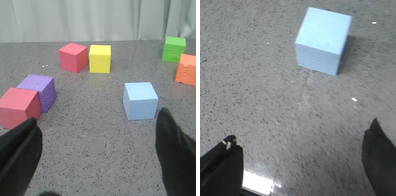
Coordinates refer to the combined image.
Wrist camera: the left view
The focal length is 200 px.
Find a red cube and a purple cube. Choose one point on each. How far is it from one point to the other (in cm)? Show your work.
Red cube: pixel (18, 107), depth ≈ 37.6 cm
Purple cube: pixel (38, 90), depth ≈ 42.0 cm
Gap across the image ≈ 3.8 cm
Depth gap = 42.0 - 37.6 = 4.4 cm
Total distance = √(gap across the image² + depth gap²) = √(3.8² + 4.4²) = 5.8 cm
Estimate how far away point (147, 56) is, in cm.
68.1
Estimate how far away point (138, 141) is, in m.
0.39
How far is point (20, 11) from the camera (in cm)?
69.3
